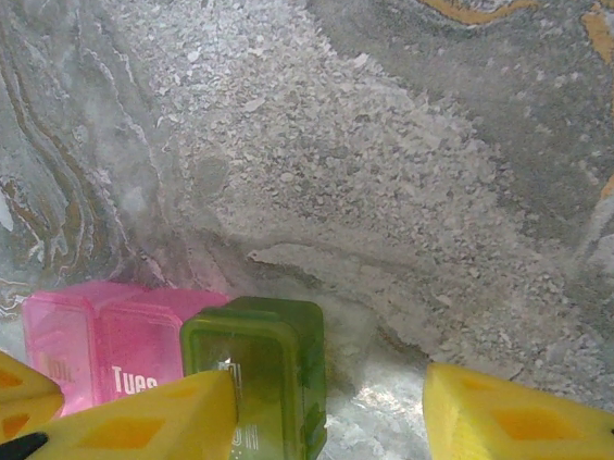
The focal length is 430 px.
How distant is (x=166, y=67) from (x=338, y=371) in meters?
0.095

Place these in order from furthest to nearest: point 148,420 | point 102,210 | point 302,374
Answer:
point 102,210 > point 302,374 > point 148,420

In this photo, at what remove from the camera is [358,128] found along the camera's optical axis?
9.9 centimetres

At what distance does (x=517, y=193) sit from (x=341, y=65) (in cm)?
4.9

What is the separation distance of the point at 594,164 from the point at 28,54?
0.540ft

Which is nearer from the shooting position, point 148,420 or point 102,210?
point 148,420

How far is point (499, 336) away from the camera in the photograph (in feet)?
0.304

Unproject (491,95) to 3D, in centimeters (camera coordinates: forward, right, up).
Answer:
(8.6, 3.8, 2.8)

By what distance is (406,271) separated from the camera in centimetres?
9.9

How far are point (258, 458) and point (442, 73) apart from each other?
0.306 feet

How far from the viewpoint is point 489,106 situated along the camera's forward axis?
0.284 ft

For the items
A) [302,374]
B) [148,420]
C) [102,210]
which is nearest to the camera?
[148,420]

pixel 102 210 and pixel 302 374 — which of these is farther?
pixel 102 210

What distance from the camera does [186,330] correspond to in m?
0.096

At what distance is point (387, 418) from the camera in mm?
107

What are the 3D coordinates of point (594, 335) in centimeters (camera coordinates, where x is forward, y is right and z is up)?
(8.5, 5.9, -2.2)

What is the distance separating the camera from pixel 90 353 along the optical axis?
113mm

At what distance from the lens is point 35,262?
15.3cm

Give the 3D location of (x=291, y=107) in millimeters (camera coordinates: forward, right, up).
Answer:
(105, -4, 30)

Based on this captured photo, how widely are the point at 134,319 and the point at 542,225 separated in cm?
9.6

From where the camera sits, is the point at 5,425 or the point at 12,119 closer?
the point at 5,425

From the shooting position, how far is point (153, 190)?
0.127 metres
